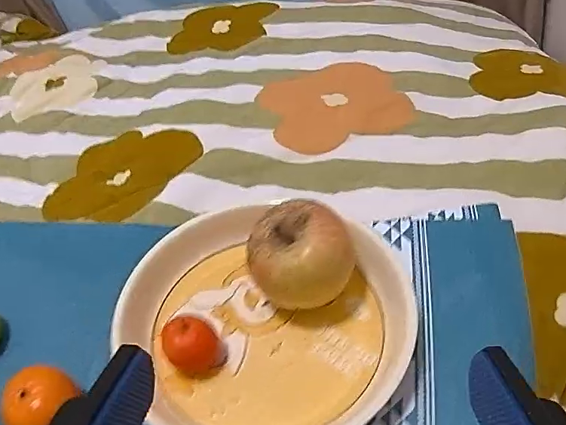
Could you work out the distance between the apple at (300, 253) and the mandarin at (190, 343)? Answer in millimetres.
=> 89 millimetres
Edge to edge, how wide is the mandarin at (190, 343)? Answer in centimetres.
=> 4 centimetres
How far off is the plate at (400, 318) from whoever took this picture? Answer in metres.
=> 0.28 metres
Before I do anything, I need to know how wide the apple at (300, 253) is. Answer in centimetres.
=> 7 centimetres
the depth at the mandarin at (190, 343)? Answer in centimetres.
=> 28 centimetres
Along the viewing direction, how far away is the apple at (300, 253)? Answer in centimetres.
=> 28 centimetres
